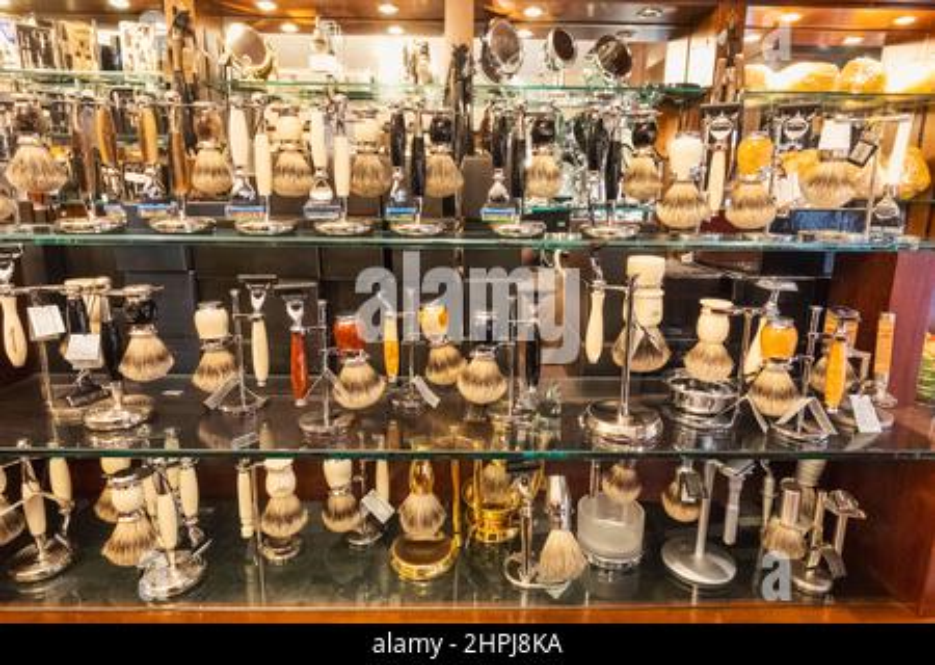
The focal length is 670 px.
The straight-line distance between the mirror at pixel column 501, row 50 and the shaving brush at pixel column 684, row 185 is 31.9 centimetres.
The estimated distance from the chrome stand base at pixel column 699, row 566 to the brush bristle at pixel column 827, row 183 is 49.6 centimetres.
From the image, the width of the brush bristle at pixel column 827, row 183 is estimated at 5.9 centimetres.
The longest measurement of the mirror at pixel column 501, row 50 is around 8.4 centimetres.
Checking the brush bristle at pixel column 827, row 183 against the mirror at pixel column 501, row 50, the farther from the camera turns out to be the mirror.
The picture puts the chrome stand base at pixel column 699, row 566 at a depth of 86.4 centimetres.
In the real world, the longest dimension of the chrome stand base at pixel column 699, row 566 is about 9.6 centimetres.
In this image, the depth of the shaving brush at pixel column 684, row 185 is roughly 76.8 centimetres.
